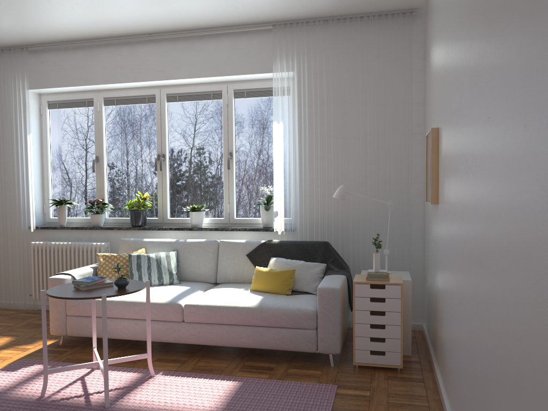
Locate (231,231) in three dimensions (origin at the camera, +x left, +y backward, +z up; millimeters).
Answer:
(428, -4778, -183)

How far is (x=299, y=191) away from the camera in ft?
14.9

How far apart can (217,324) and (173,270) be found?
88 centimetres

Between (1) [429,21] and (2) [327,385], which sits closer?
(2) [327,385]

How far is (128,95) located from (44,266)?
205 centimetres

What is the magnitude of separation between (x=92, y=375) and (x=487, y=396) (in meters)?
2.67

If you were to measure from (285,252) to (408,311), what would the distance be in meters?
1.18

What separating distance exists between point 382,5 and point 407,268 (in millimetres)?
2336

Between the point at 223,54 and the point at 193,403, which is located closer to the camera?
the point at 193,403

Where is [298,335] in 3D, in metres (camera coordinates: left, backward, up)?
(-0.18, -3.49, -0.90)

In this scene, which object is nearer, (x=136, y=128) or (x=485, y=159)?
(x=485, y=159)

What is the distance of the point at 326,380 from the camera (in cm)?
325

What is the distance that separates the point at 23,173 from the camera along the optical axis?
5.23m

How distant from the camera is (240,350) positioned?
3.89 metres

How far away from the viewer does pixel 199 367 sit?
3.50m

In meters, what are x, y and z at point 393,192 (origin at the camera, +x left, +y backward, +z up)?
(-1.09, -4.35, 0.19)

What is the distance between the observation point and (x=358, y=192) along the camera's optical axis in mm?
4383

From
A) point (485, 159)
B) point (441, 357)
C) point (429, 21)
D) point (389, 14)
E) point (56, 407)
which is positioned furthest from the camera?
point (389, 14)

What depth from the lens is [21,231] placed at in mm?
5271

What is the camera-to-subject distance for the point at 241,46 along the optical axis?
15.3 feet

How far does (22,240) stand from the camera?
207 inches

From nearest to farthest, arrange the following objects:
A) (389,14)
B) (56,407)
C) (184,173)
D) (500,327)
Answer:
(500,327) → (56,407) → (389,14) → (184,173)

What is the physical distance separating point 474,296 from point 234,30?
3612 mm
